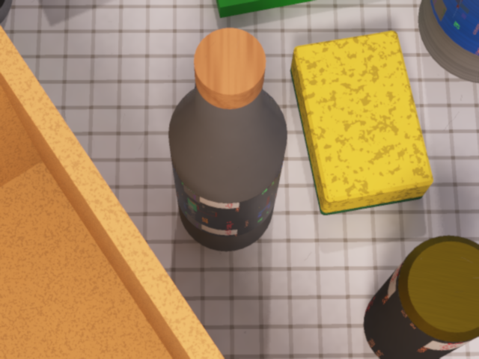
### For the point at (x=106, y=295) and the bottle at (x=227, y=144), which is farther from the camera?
point at (x=106, y=295)

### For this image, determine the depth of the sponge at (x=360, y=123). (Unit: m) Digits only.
0.626

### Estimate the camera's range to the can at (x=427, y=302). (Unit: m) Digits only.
0.496

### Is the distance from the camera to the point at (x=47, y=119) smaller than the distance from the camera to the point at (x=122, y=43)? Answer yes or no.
yes

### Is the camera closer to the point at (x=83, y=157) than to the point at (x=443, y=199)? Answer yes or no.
yes

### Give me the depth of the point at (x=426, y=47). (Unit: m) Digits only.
0.677

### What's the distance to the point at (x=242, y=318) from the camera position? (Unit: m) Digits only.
0.626

